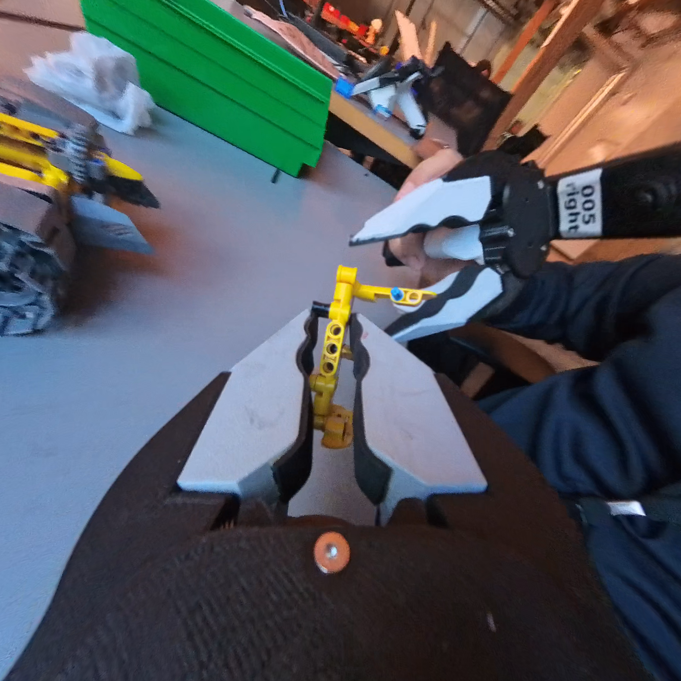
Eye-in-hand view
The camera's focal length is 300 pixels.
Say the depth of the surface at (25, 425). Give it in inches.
Estimated at 5.1 in.
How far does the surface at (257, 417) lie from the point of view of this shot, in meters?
Estimated at 0.079 m.
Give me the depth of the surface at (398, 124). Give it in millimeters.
It's roughly 720 mm from the lens.
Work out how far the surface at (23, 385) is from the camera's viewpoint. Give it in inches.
Estimated at 5.5 in.
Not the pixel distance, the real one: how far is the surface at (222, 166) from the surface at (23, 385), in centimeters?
Approximately 32.9 cm.
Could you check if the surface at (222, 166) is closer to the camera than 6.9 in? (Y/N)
N.
